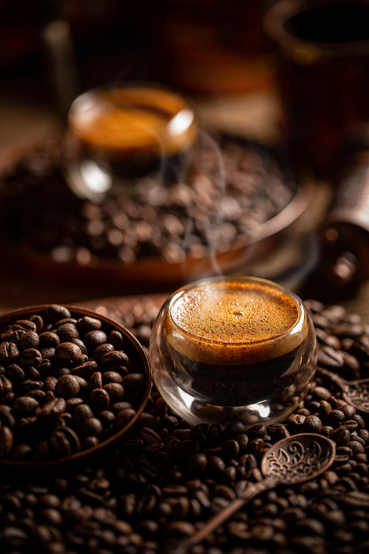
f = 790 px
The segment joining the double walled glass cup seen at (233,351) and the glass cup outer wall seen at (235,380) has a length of 1.3 cm.
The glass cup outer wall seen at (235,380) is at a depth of 28.6 cm.
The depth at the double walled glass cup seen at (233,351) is 27.9 cm.
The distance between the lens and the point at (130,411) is 28.5 cm.
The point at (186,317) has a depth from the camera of 29.5 cm.
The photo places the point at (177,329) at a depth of 28.9 cm.
